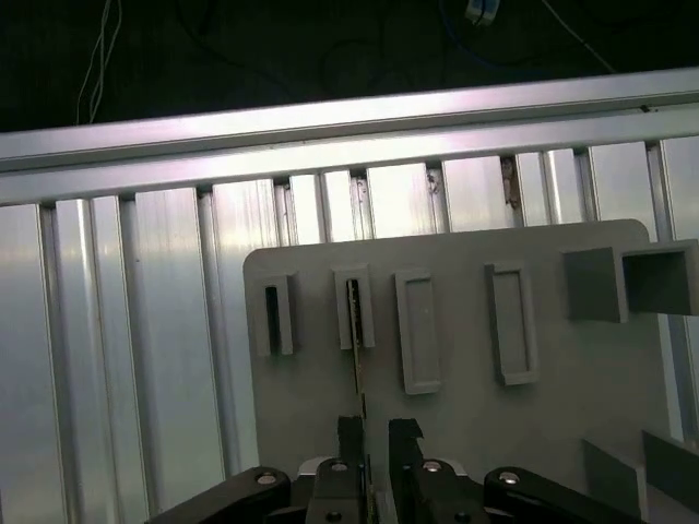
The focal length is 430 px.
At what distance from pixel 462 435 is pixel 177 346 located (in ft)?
0.490

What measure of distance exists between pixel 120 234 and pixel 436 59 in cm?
104.7

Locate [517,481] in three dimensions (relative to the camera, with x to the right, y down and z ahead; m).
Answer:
(0.037, 0.046, 0.093)

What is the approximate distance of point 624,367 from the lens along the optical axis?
21.7 centimetres

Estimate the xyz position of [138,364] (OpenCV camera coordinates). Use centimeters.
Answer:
(-10.6, 4.8, 21.8)

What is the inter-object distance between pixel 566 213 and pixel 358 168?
111mm

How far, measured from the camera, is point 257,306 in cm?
19.2

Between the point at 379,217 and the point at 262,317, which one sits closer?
the point at 262,317

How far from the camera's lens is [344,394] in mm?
212

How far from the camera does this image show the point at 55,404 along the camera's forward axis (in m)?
0.214

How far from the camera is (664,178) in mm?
229

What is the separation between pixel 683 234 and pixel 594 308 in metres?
0.083

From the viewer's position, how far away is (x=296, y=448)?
0.210 meters

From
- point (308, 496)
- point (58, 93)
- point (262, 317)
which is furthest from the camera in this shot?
point (58, 93)

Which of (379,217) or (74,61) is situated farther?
(74,61)

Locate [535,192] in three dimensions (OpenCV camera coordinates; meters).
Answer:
(0.099, -0.040, 0.227)

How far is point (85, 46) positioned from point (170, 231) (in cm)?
113.9

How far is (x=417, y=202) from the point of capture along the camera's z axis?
22.5cm

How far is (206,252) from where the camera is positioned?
0.222m

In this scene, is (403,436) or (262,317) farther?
(262,317)

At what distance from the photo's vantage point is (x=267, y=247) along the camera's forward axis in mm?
221

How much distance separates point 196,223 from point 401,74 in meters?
0.986

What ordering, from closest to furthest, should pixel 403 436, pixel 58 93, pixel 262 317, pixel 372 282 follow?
pixel 403 436 → pixel 262 317 → pixel 372 282 → pixel 58 93
